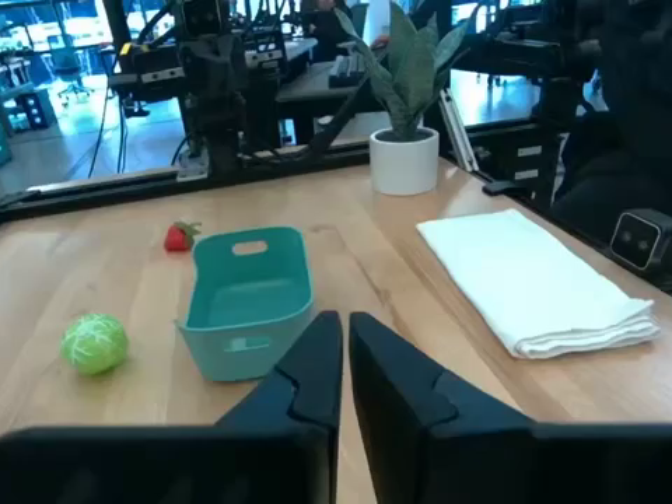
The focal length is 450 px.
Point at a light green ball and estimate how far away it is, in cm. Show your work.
Location: (95, 340)
Edges: (74, 322), (117, 365)
Span in the image = √((117 − 74)² + (365 − 322)²) = 61 px
Physical span ≈ 4.9 cm
Distance from the camera = focal length × physical span / span in the image = 450 × 4.9 / 61 = 36.1 cm
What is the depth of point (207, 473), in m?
0.035
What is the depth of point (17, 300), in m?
0.496
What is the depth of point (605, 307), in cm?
35.9
